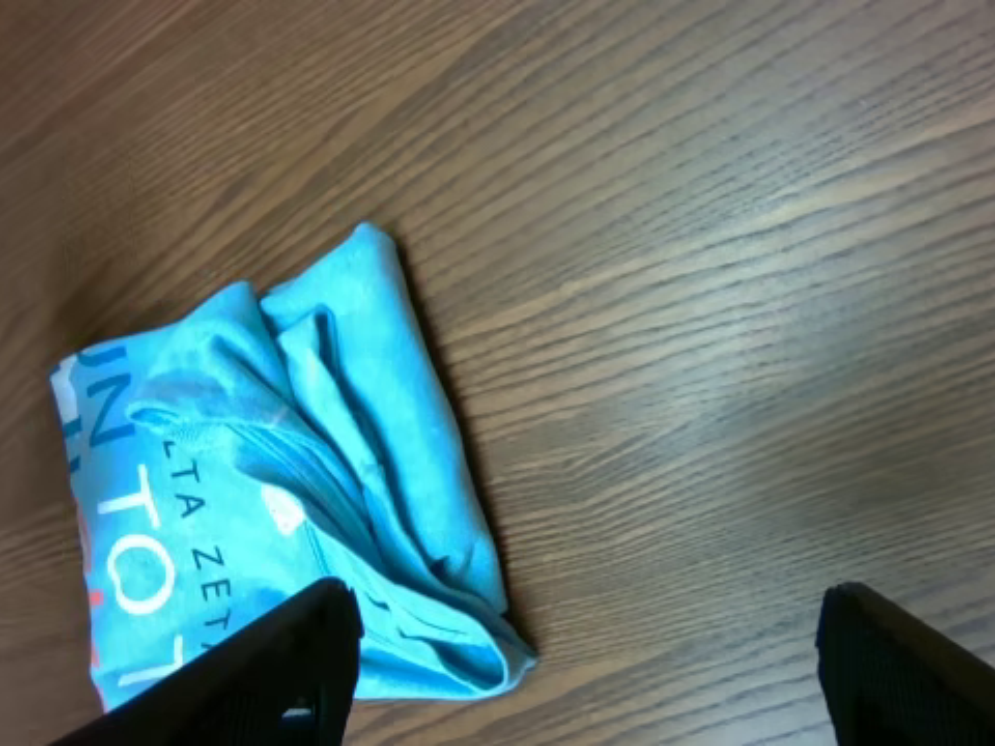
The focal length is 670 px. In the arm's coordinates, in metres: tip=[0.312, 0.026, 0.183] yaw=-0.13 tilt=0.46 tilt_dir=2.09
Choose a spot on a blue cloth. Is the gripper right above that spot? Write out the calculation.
Blue cloth: pixel (268, 467)
Where the gripper would land: (722, 423)
Gap right in the picture ≈ -0.195 m
Gap up in the picture ≈ -0.023 m
Picture right, in the arm's axes = (cos(yaw), sin(yaw)) = (cos(-0.13), sin(-0.13)) = (0.992, -0.130)
Picture up, in the arm's axes = (-sin(yaw), cos(yaw)) = (0.130, 0.992)
Move = gap right × picture right + gap up × picture up = -0.195 × (0.992, -0.130) + (-0.023) × (0.130, 0.992) = (-0.196, 0.003) m
Target = tip + move = (0.312, 0.026) + (-0.196, 0.003) = (0.116, 0.029) m
Distance to move = √((-0.196)² + 0.003²) = 0.196 m
Lined up (within 0.02 m)? 0.196 ≥ 0.02, so no
